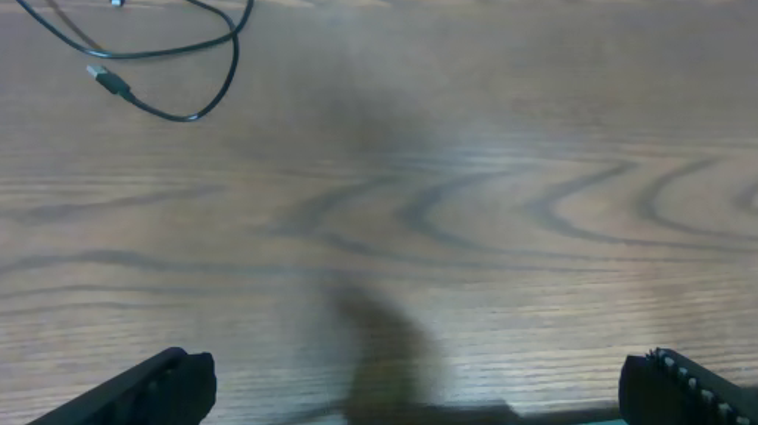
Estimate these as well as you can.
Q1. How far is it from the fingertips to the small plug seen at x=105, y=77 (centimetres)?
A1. 44.6

